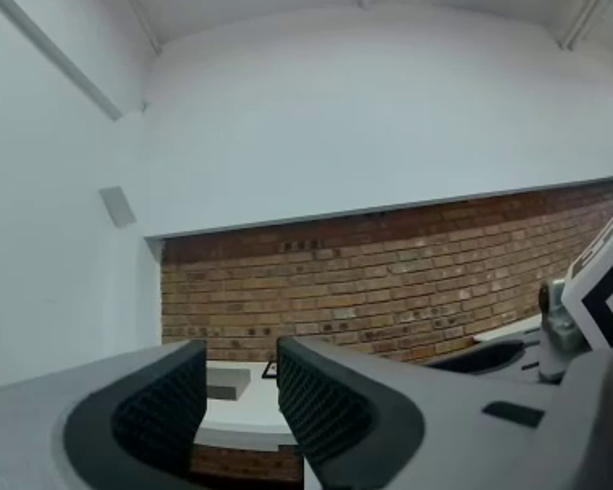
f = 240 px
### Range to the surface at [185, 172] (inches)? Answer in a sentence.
The distance from the camera to the surface at [185, 172] is 45.6 in.

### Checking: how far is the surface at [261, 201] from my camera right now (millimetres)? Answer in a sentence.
The range from the camera to the surface at [261, 201] is 1132 mm.

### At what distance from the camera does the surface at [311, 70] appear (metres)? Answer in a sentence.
The camera sees the surface at [311, 70] at a depth of 1.284 m.

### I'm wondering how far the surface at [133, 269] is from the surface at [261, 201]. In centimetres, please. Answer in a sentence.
The actual distance between the surface at [261, 201] and the surface at [133, 269] is close to 73.0 cm.

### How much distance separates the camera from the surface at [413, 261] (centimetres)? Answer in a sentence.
The surface at [413, 261] appears at a camera distance of 123.2 cm.

